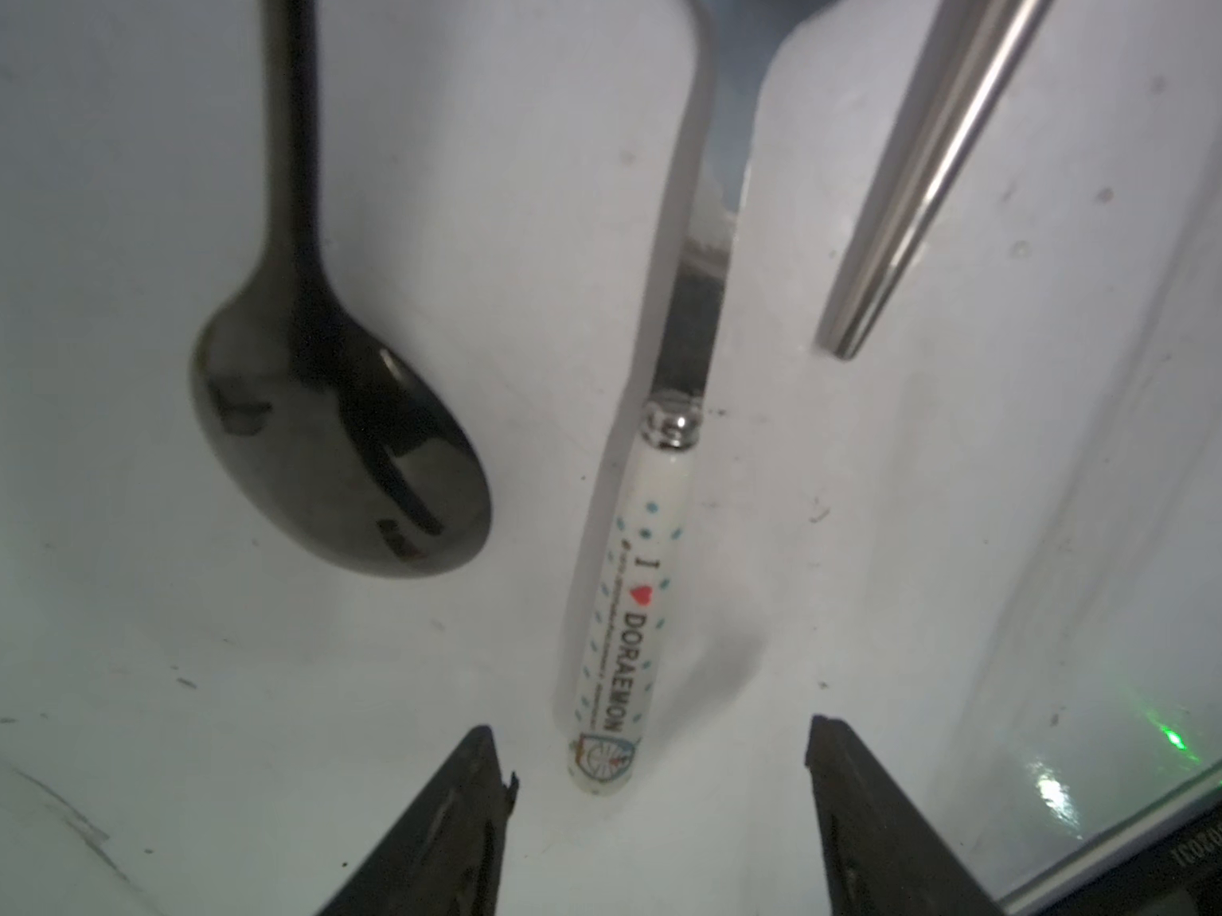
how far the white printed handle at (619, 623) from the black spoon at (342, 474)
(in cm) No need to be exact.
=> 5
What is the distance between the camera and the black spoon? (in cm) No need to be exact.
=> 8
